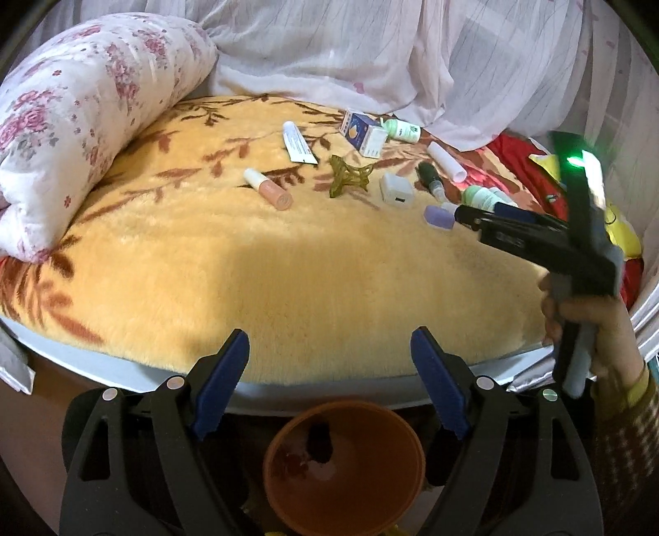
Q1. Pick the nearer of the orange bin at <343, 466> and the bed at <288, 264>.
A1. bed

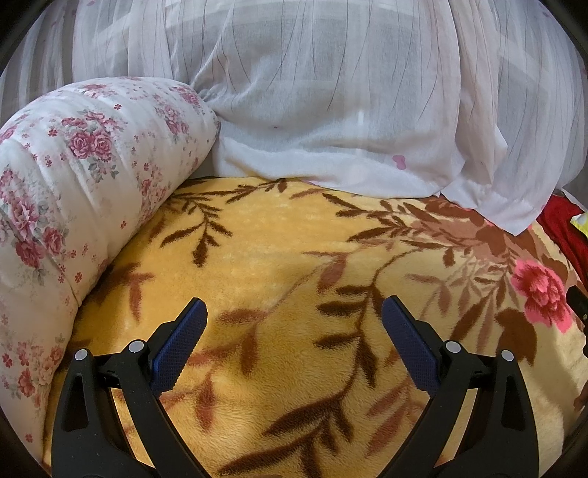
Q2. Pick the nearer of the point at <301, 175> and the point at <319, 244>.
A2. point at <319, 244>

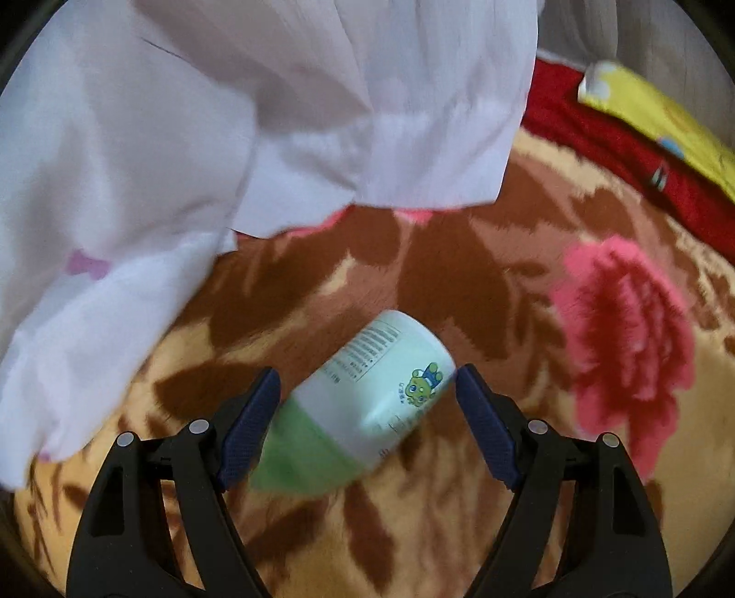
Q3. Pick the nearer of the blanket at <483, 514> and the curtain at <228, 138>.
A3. blanket

